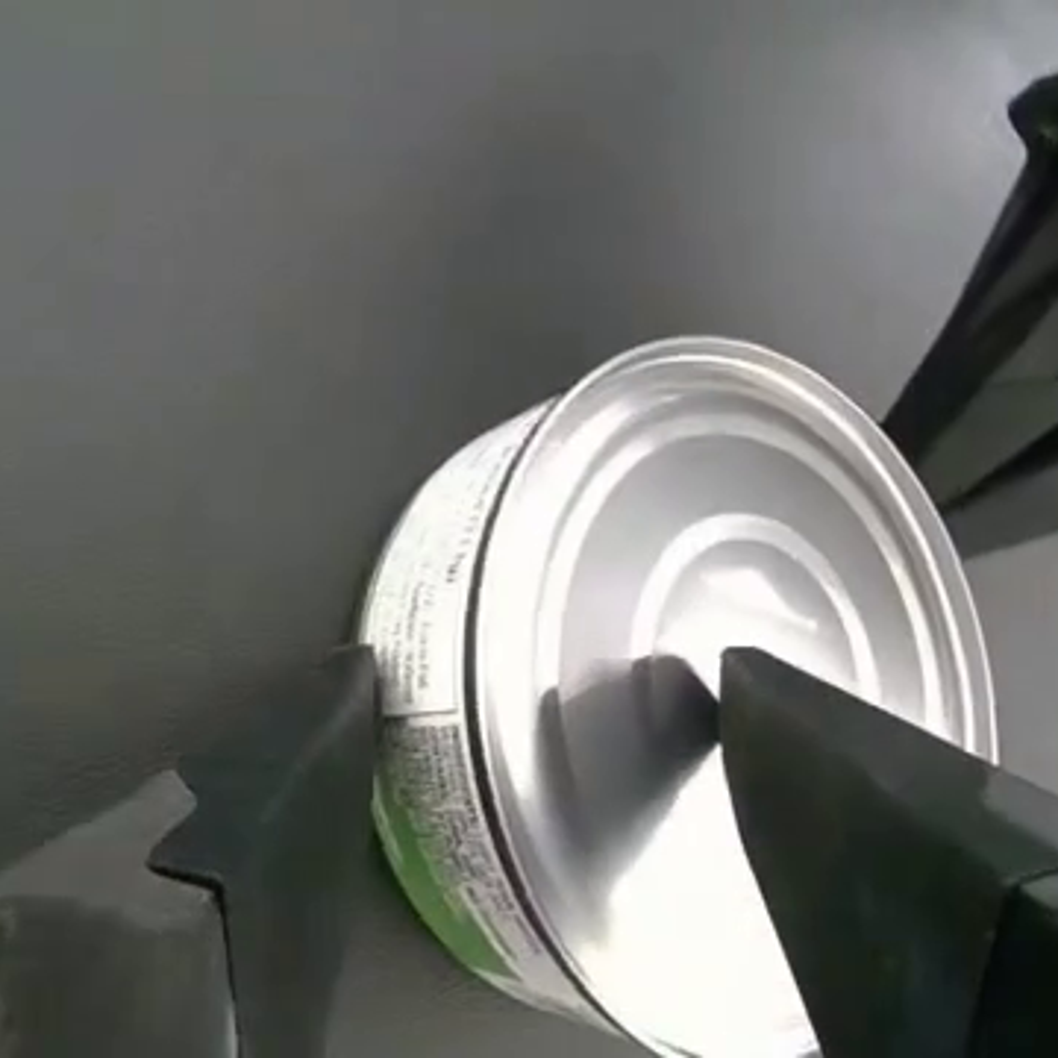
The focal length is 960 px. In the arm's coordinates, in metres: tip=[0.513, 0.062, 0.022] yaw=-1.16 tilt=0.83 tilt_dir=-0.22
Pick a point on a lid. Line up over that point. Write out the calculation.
Lid: at (739, 589)
Going straight down, the gripper lands at: (539, 705)
Offset right in the picture ≈ 0.021 m
Offset up in the picture ≈ 0.014 m
Picture right, in the arm's axes = (cos(yaw), sin(yaw)) = (cos(-1.16), sin(-1.16)) = (0.399, -0.917)
Picture up, in the arm's axes = (-sin(yaw), cos(yaw)) = (0.917, 0.399)
Move = offset right × picture right + offset up × picture up = 0.021 × (0.399, -0.917) + 0.014 × (0.917, 0.399) = (0.021, -0.014) m
New position = tip + move = (0.513, 0.062) + (0.021, -0.014) = (0.534, 0.048) m
Length of the move = √(0.021² + (-0.014)²) = 0.025 m
Lined up already (within 0.02 m)? 0.025 ≥ 0.02, so no
